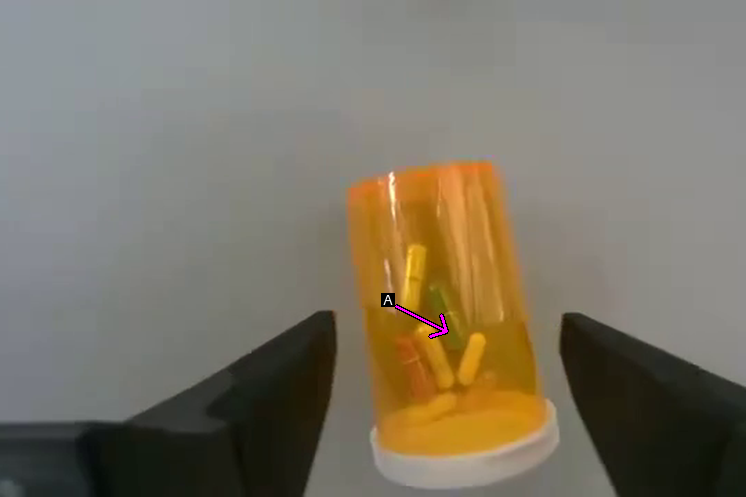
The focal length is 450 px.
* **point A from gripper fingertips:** 1.6 centimeters
